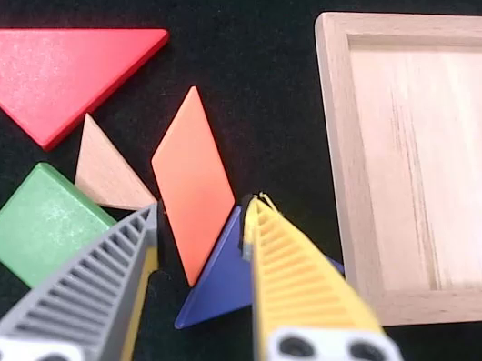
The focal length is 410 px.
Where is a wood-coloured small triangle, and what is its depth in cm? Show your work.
Location: (106, 173)
Edge pixels: (81, 189), (122, 157)
Span in pixels = √((122 − 81)² + (189 − 157)²) = 52 px
Physical span ≈ 1.9 cm
Depth = focal length × physical span / span in pixels = 410 × 1.9 / 52 = 15.0 cm
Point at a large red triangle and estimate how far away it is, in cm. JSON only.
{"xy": [51, 72], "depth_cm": 15.9}
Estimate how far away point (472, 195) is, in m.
0.16
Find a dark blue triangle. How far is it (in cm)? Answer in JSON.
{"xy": [219, 280], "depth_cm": 14.4}
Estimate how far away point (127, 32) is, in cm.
16.5
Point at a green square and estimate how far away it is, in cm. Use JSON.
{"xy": [41, 223], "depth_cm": 14.0}
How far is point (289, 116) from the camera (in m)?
0.17
